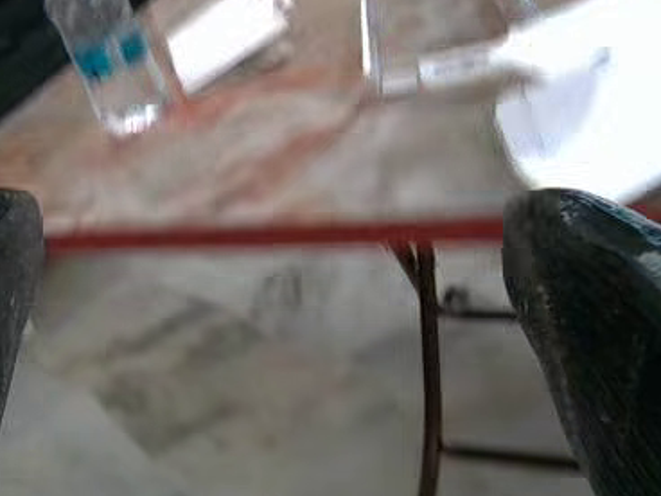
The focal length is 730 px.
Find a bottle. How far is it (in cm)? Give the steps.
Position in the image: (85, 0)
Opposite edges: (64, 46), (132, 13)
Size in pixels = sqrt((132 - 64)^2 + (46 - 13)^2) = 76 px
Physical size: about 4.9 cm
Depth = focal length * physical size / size in pixels = 730 * 4.9 / 76 = 47.1 cm
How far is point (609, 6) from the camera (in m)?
0.360
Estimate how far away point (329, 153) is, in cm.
39.4
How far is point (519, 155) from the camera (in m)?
0.296
